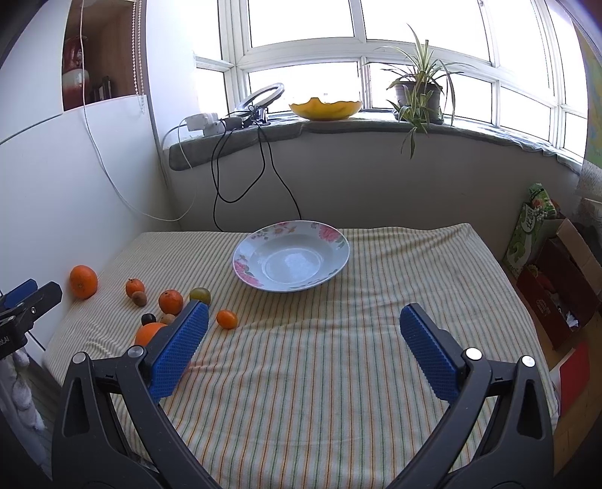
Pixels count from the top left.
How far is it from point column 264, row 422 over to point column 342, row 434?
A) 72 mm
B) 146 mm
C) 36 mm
A)
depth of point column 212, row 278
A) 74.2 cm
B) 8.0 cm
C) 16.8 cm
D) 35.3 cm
D)
